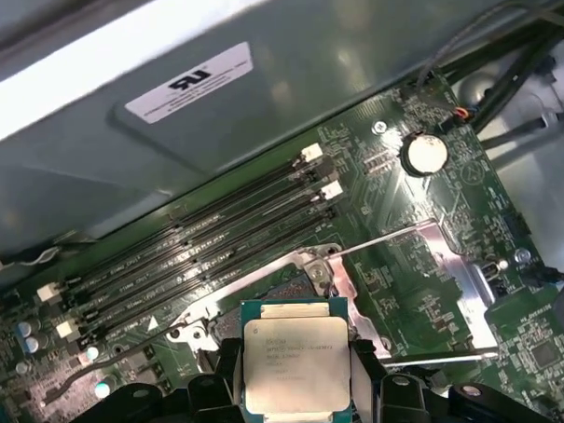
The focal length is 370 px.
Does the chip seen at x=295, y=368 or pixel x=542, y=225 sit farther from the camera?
pixel x=542, y=225
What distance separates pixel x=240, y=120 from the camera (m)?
about 0.130 m
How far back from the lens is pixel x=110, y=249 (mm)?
about 196 mm
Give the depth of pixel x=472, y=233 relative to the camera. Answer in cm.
about 19.8 cm
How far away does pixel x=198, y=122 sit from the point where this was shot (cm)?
about 11.0 cm
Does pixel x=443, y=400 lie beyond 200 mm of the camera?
no
